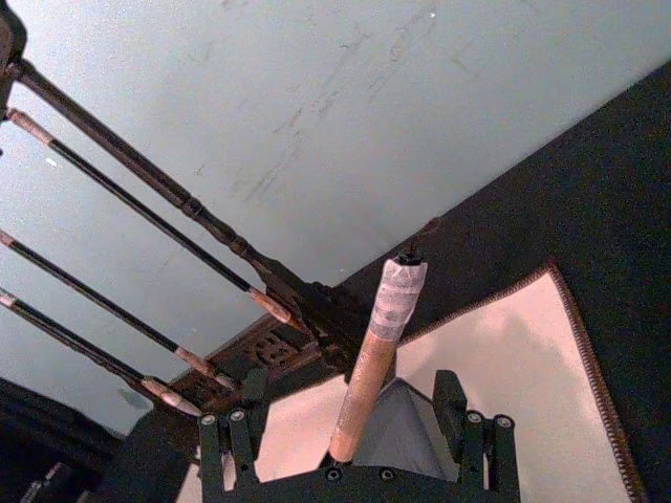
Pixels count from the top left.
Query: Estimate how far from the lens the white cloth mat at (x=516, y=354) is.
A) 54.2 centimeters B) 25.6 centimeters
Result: B
